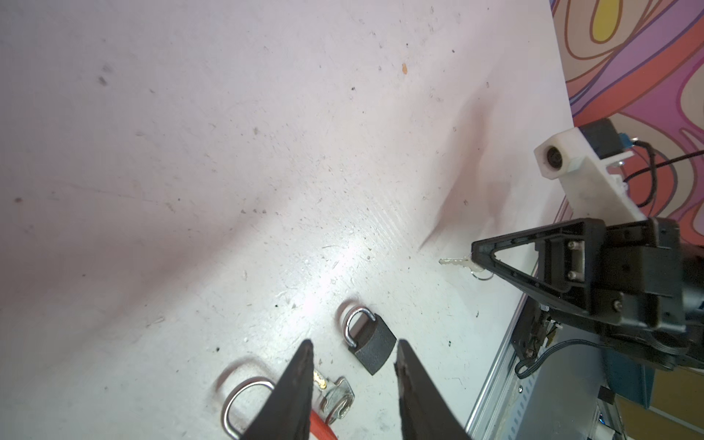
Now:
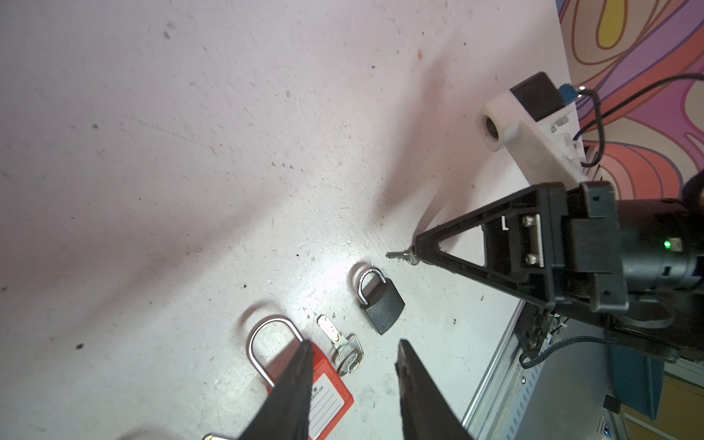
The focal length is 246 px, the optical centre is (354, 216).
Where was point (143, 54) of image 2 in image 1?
[74, 107]
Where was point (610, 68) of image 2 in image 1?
[604, 62]
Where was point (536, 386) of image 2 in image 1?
[534, 391]
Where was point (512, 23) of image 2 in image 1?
[503, 23]
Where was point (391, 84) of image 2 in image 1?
[374, 105]
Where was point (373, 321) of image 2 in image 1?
[363, 363]
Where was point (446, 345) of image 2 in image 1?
[442, 369]
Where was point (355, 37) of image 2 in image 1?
[331, 58]
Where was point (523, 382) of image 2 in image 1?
[520, 391]
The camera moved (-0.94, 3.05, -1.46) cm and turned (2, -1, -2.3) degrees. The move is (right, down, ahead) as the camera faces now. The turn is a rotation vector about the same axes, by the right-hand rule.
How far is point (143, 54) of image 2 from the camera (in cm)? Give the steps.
Match in image 1: (74, 107)
Lens distortion: small, but non-square pixels can throw off triangulation
Depth by eye: about 11.9 cm
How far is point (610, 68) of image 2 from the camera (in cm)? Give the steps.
Match in image 1: (604, 62)
Lens distortion: small, but non-square pixels can throw off triangulation
Depth by eye: about 40.9 cm
